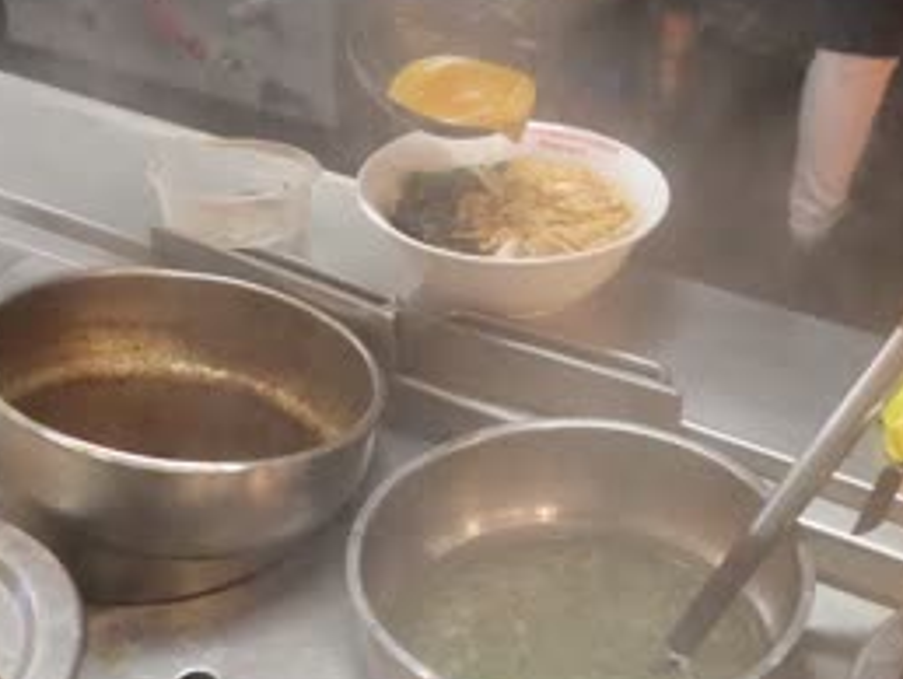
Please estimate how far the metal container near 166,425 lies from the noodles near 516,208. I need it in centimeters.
Best guess: 32 cm.
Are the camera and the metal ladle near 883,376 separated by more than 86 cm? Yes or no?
Yes
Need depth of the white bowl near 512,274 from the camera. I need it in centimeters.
Depth: 154 cm.
